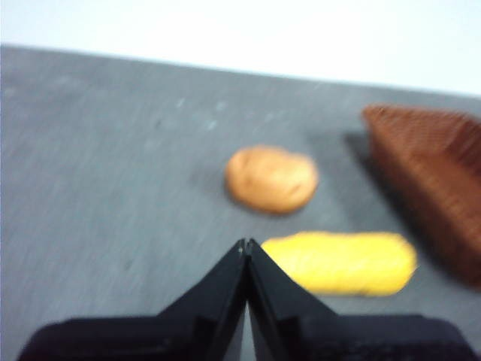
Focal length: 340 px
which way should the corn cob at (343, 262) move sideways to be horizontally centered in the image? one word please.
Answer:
left
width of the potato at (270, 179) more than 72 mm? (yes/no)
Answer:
Yes
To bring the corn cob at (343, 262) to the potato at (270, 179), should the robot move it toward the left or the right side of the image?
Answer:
left
